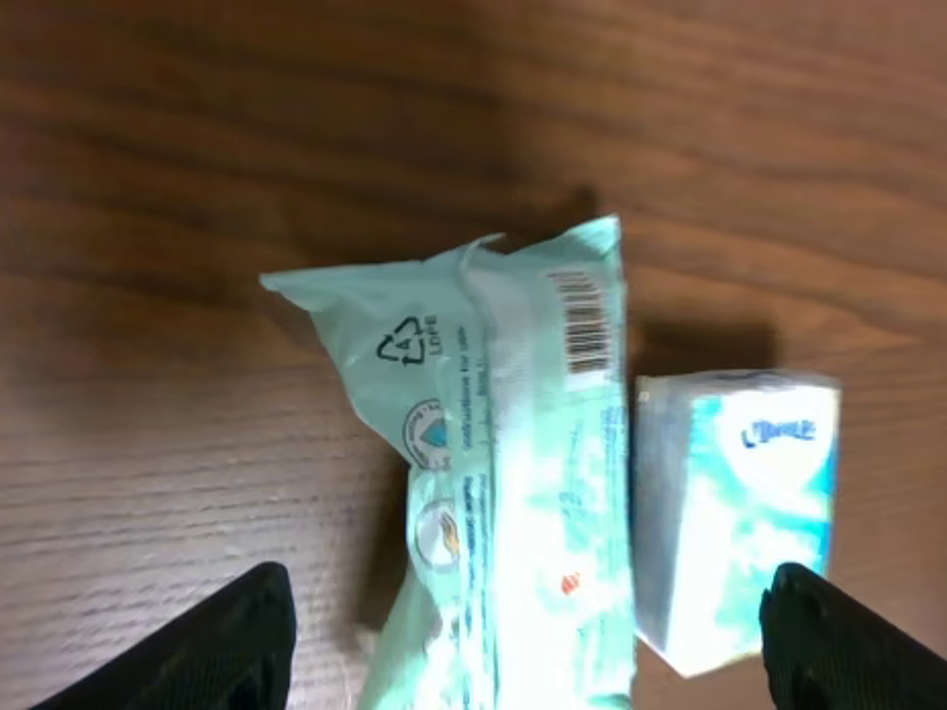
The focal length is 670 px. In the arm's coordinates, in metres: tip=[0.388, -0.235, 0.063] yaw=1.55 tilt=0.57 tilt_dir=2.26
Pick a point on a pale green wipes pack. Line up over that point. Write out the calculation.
Pale green wipes pack: at (503, 655)
Where the gripper would land: (448, 538)
Error right in the picture: about 0.012 m
Error up in the picture: about -0.028 m
Picture right, in the arm's axes = (cos(yaw), sin(yaw)) = (cos(1.55), sin(1.55)) = (0.021, 1.000)
Picture up, in the arm's axes = (-sin(yaw), cos(yaw)) = (-1.000, 0.021)
Move = error right * picture right + error up * picture up = 0.012 * (0.021, 1.000) + (-0.028) * (-1.000, 0.021) = (0.028, 0.011) m
Target = tip + move = (0.388, -0.235) + (0.028, 0.011) = (0.416, -0.224) m
Distance to move = sqrt(0.028^2 + 0.011^2) = 0.030 m
Lined up before moving (within 0.02 m)? 0.030 >= 0.02, so no
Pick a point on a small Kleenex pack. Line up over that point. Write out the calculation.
Small Kleenex pack: at (733, 490)
Where the gripper would land: (448, 538)
Error right in the picture: about 0.075 m
Error up in the picture: about -0.002 m
Picture right, in the arm's axes = (cos(yaw), sin(yaw)) = (cos(1.55), sin(1.55)) = (0.021, 1.000)
Picture up, in the arm's axes = (-sin(yaw), cos(yaw)) = (-1.000, 0.021)
Move = error right * picture right + error up * picture up = 0.075 * (0.021, 1.000) + (-0.002) * (-1.000, 0.021) = (0.004, 0.075) m
Target = tip + move = (0.388, -0.235) + (0.004, 0.075) = (0.392, -0.160) m
Distance to move = sqrt(0.004^2 + 0.075^2) = 0.075 m
Lined up before moving (within 0.02 m)? 0.075 >= 0.02, so no
